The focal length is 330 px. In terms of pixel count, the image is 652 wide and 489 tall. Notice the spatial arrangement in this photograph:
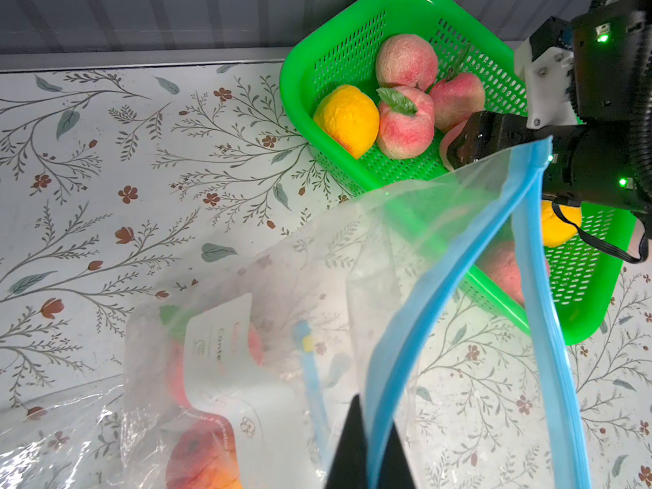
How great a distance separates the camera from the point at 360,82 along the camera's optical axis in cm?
39.7

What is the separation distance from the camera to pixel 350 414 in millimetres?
87

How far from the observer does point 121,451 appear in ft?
0.938

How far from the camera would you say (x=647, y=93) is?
140 millimetres

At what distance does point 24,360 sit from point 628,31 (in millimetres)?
457

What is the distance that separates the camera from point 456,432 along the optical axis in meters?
0.320

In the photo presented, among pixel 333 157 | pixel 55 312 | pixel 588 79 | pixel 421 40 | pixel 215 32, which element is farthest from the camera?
pixel 215 32

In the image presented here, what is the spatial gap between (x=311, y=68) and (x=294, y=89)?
1.53 inches

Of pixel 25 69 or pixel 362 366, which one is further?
pixel 25 69

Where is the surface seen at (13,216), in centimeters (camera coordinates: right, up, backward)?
(-26.8, 2.4, -32.7)

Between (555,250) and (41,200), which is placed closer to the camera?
(41,200)

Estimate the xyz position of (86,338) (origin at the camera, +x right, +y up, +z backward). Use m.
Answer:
(-0.196, -0.072, -0.308)

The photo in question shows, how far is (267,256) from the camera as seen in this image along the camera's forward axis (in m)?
0.333

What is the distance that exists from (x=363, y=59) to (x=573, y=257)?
0.323m

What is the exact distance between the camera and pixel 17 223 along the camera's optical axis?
32.6 centimetres

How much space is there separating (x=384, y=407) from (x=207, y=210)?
313 millimetres

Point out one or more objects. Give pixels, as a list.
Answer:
- blue zipper (431, 280)

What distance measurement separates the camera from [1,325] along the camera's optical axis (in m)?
0.303
